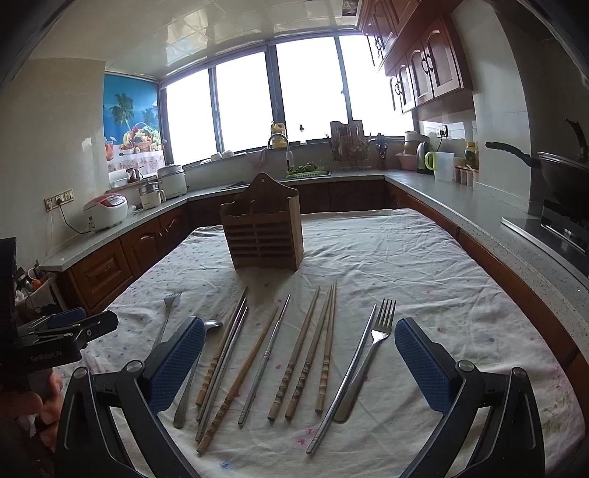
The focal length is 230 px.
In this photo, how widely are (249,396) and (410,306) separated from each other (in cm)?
24.1

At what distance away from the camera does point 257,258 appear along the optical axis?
451 mm

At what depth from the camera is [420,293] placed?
309 millimetres

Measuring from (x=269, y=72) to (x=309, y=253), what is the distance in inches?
85.57

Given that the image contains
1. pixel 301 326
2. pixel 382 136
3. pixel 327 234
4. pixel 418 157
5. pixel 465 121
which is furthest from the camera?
pixel 382 136

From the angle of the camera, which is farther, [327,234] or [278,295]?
[327,234]

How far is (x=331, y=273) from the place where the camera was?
408 millimetres

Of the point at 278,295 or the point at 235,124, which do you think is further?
the point at 235,124

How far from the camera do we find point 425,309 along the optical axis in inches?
10.81

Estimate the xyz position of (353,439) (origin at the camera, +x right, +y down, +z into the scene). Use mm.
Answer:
(46, 161, 139)

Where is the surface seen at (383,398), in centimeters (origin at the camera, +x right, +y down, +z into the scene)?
(8.0, 14.1, 17.4)

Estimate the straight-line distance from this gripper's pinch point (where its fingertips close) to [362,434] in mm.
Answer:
133

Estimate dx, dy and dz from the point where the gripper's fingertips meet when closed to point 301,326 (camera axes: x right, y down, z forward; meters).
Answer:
(0.002, 0.063, 0.161)

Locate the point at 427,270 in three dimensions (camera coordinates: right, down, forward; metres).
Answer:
(0.231, 0.034, 0.363)

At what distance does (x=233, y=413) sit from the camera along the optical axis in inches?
6.93

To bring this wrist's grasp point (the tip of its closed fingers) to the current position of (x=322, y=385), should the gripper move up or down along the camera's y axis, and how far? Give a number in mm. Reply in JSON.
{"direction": "down", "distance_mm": 96}

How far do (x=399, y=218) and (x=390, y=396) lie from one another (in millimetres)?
553

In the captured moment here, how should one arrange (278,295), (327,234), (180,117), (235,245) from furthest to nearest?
(180,117), (327,234), (235,245), (278,295)

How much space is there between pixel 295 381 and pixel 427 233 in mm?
480

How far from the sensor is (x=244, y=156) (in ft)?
6.259

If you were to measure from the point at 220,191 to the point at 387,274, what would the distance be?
1.411 metres

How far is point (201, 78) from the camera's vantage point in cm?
175.9

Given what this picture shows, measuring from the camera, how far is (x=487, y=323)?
215mm

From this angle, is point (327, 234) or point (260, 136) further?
point (260, 136)

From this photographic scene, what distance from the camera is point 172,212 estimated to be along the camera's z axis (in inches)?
54.98

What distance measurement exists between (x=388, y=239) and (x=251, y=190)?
33.3 cm

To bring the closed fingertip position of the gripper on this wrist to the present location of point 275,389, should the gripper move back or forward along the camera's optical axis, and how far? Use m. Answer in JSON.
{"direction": "forward", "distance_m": 0.074}
